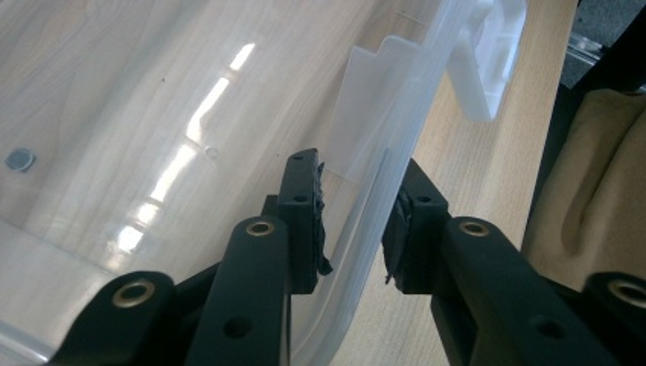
Question: Say how far pixel (619,90) is from pixel (521,115). Measure in millimeters. Reply in plain English.
Answer: As the crow flies, pixel (619,90) to pixel (521,115) is 156mm.

Question: Say how far pixel (35,153) is from pixel (578,212). Measure in millimeters. Reply in plain English.
Answer: As the crow flies, pixel (35,153) to pixel (578,212) is 326mm.

Question: Say how far pixel (553,237) is from pixel (500,159). Measure in millimeters. Reply in plain English.
Answer: As the crow flies, pixel (553,237) to pixel (500,159) is 78mm.

Question: how far past pixel (372,192) is pixel (521,115), depth-wise
Measure in millimeters. Reply in plain English.
Answer: Pixel (521,115) is more remote from the camera than pixel (372,192) by 121mm.

Question: Guess how far pixel (35,153) is from the lens. Measure in millimeters. Reply in plain English.
Answer: Pixel (35,153) sits 164mm from the camera.

Question: depth of pixel (500,159)
Measure in millimeters. Reply in plain English.
Answer: Pixel (500,159) is at a depth of 193mm.

Question: checking depth order, pixel (619,90) or pixel (553,237) nearer the camera? Reply in plain English.
Answer: Between pixel (553,237) and pixel (619,90), the nearer to the camera turns out to be pixel (553,237).

